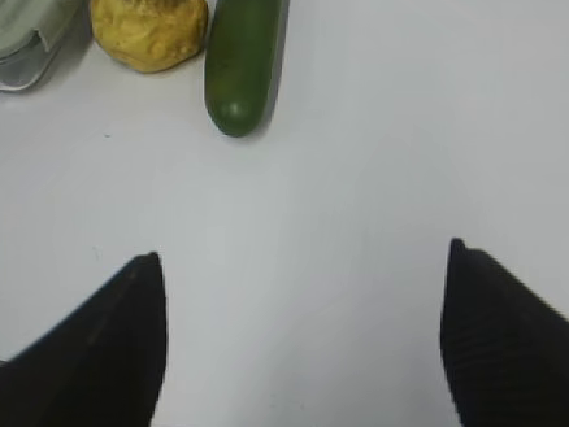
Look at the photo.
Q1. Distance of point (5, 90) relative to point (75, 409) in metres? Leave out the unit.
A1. 0.378

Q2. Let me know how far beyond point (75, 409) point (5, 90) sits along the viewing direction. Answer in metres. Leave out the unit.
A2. 0.331

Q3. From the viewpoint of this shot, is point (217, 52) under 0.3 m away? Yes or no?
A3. No

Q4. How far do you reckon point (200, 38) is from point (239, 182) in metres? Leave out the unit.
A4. 0.107

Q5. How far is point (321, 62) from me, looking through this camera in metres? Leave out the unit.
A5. 0.433

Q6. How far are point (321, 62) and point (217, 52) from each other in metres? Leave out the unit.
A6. 0.081

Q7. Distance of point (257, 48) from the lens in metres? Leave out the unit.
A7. 0.390

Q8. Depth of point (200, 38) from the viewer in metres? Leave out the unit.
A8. 0.418

